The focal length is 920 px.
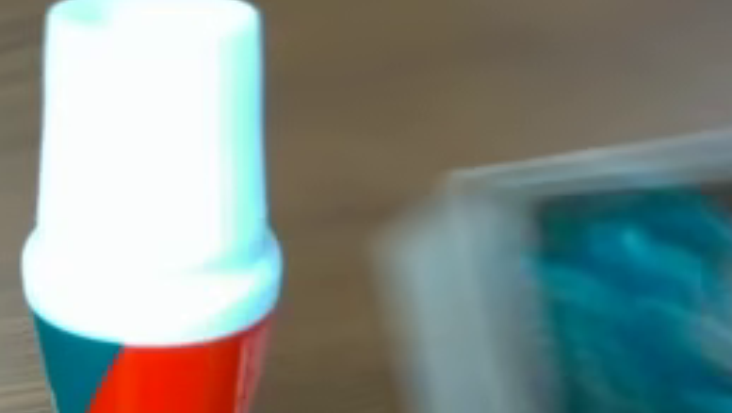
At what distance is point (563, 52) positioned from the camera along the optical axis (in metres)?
0.384

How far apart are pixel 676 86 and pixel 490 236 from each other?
0.153 metres

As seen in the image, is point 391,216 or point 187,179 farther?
point 391,216

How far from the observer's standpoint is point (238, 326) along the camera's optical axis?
0.074 meters

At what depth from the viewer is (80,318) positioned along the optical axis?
6.9 centimetres

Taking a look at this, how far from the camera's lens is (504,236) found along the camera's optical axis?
0.266 m

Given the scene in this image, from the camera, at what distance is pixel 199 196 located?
0.228 ft

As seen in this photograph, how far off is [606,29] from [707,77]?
4.3 cm

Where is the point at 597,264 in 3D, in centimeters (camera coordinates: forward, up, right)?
(26.0, -1.5, 5.8)

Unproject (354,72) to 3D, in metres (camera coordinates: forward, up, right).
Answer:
(0.363, 0.052, -0.006)

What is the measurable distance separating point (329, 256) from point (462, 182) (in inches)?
2.30

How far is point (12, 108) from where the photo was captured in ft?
1.081

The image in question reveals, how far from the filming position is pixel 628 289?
26.0cm

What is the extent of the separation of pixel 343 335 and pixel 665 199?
0.405 feet

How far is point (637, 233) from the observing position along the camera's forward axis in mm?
262

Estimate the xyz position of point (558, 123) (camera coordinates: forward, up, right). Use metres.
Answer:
(0.376, 0.033, 0.071)

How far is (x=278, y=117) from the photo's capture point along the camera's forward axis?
35.2 cm

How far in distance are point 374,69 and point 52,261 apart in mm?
302
